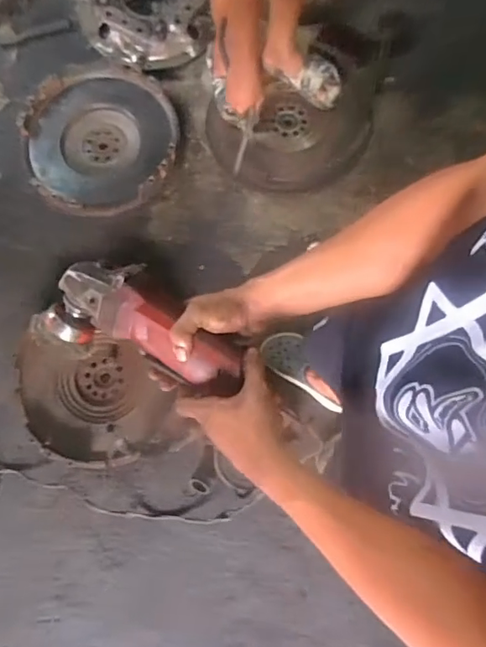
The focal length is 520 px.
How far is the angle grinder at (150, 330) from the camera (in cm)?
56.5
